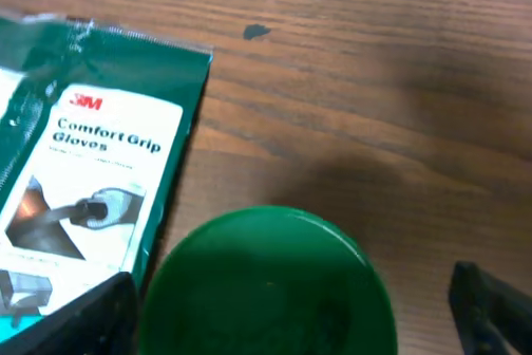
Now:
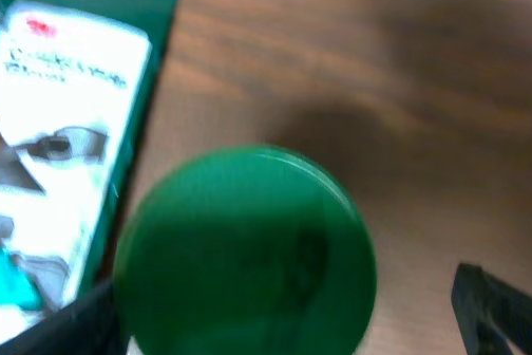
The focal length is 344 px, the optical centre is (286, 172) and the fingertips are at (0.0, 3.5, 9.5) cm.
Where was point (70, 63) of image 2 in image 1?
[110, 132]
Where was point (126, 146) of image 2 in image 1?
[158, 207]
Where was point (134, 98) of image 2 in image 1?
[167, 163]
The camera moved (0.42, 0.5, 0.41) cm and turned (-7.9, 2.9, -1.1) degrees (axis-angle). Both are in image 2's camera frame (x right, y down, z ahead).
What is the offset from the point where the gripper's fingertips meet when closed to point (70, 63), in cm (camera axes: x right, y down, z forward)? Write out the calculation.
In image 1: (110, 132)
Lens distortion: small, but there's too little parallax to triangulate reliably
Depth by eye ≈ 15.7 cm
Right of the camera = (x − centre x) × depth ÷ focal length = (70 − 286) × 15.7 ÷ 344 = -9.9 cm
Down from the camera = (y − centre y) × depth ÷ focal length = (63 − 172) × 15.7 ÷ 344 = -5.0 cm
Offset = (right, down, depth) − fingertips = (-9.9, -5.0, 15.7) − (0.0, 3.5, 9.5) = (-9.9, -8.5, 6.2) cm
If I closed now, would that point be between the fingertips? no
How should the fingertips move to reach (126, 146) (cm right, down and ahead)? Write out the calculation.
In image 1: (158, 207)
Lens distortion: small
Corrected for the turn = (158, 207) rotated by (7.9, -2.9, 1.1) degrees = (138, 157)
Disparity in x = 138 − 126 = 12 px
Pixels from centre = 138 − 286 = -148 px
Depth = (focal length × move right − pixels from centre × move ahead) ÷ disparity = (344 × 0.42 − (-148) × 0.41) ÷ 12 = (144.48 − (-60.68)) ÷ 12 = 205.16 ÷ 12 = 17.1 cm
Right of the camera = (x − centre x) × depth ÷ focal length = (126 − 286) × 17.1 ÷ 344 = -8.0 cm
Down from the camera = (y − centre y) × depth ÷ focal length = (146 − 172) × 17.1 ÷ 344 = -1.3 cm
Offset = (right, down, depth) − fingertips = (-8.0, -1.3, 17.1) − (0.0, 3.5, 9.5) = (-8.0, -4.8, 7.6) cm
If I closed now, would that point be between the fingertips? no
